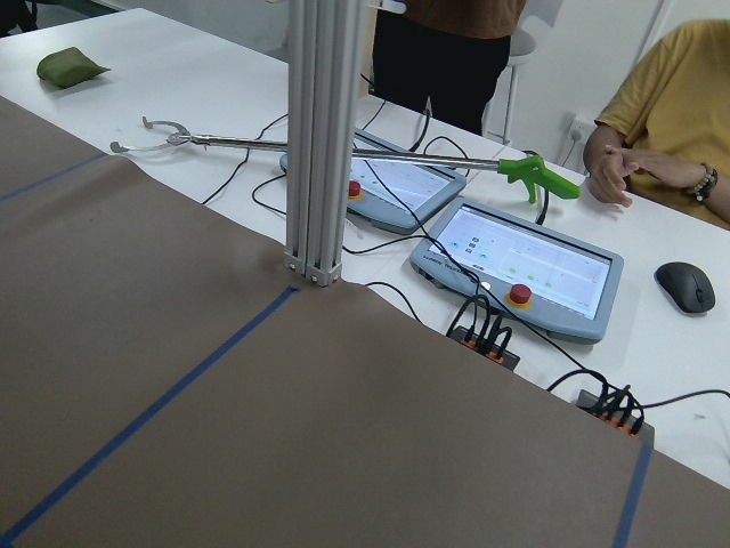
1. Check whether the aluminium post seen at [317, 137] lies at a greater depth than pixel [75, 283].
No.
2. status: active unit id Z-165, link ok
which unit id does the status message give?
the unit id is Z-165.
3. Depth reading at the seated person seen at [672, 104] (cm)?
113.7
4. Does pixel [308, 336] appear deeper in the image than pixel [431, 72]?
No.
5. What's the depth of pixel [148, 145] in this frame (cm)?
101.3
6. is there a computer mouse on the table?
yes, there's a black mouse on the right side of the table.
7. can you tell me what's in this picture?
a white table partly covered in brown material marked with blue tape, with a metal post, a grabber tool, two tablet-like control panels, cables and a mouse on it, and people on the far side.
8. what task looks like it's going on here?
it looks like some kind of robot setup or demo, though no object is clearly being handled right now.
